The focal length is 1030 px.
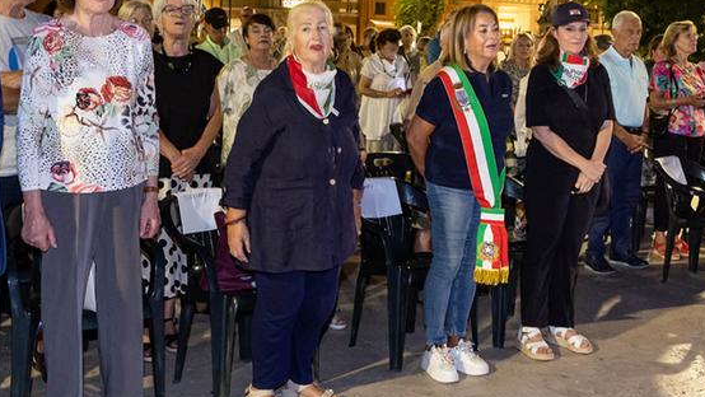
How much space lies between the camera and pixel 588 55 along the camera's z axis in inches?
230

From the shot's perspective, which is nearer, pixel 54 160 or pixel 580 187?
pixel 54 160

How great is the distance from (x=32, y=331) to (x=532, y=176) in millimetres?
2716

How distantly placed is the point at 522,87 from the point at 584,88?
420 centimetres

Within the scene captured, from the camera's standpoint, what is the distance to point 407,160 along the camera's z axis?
7.18 metres

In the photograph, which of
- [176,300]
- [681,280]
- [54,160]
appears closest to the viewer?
[54,160]

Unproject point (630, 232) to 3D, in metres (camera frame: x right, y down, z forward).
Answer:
(2.24, 0.27, 8.30)

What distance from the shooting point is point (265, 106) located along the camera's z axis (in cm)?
452

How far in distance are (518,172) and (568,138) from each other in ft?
6.23

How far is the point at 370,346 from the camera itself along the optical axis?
6.00 meters

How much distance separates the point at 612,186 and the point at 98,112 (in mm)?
5082

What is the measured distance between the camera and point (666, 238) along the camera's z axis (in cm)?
799

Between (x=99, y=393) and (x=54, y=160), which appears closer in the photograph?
(x=54, y=160)

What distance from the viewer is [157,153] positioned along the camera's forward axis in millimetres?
4377

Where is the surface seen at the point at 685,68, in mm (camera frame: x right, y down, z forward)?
(2799, -1097, 8589)

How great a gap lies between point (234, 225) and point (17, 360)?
1.09m

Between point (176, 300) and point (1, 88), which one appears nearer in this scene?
point (1, 88)

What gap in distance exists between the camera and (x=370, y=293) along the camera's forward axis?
7.30 metres

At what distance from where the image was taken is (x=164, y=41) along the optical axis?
18.3ft

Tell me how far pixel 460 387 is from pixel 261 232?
1.42 metres

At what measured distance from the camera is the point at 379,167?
7.07 m

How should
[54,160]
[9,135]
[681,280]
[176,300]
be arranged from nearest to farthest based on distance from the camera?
1. [54,160]
2. [9,135]
3. [176,300]
4. [681,280]

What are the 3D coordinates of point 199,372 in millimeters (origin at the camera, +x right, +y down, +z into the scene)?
(-808, 915, 5501)
